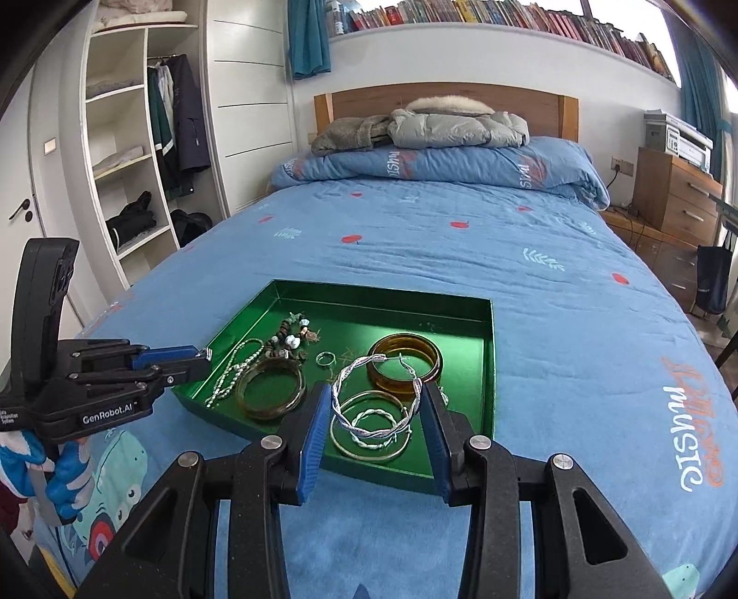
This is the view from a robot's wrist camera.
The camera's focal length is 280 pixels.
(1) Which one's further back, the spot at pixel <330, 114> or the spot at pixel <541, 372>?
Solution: the spot at pixel <330, 114>
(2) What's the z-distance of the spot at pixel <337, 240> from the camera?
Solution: 0.57 metres
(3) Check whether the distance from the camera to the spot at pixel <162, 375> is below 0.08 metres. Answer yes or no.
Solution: no
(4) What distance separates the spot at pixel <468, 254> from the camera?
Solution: 0.49 metres
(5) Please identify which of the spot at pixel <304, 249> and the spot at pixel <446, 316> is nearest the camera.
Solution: the spot at pixel <446, 316>
